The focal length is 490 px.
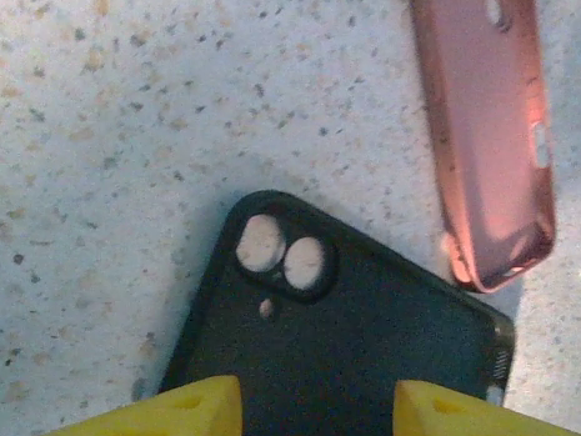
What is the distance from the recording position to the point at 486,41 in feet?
0.679

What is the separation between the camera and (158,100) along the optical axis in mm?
123

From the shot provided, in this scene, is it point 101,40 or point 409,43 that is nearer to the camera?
point 101,40

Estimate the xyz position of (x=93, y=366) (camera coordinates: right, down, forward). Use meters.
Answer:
(-0.045, 0.034, 0.113)

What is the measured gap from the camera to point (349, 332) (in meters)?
0.156

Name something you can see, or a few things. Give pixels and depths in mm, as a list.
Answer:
- black case (335, 352): 152 mm

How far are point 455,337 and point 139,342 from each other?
12.7cm

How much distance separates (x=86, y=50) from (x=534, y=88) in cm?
19.8

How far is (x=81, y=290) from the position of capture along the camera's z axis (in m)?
0.112

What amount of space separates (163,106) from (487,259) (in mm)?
151

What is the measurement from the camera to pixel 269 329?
0.453 feet

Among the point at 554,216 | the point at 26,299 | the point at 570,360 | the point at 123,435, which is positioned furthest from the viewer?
the point at 570,360

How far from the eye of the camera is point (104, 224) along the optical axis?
0.377ft

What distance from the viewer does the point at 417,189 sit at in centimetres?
18.3

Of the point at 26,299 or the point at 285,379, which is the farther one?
the point at 285,379

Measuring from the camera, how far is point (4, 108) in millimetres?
104

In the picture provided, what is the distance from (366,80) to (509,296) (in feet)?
0.410

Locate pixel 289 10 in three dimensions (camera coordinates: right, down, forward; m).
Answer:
(0.000, -0.063, 0.148)
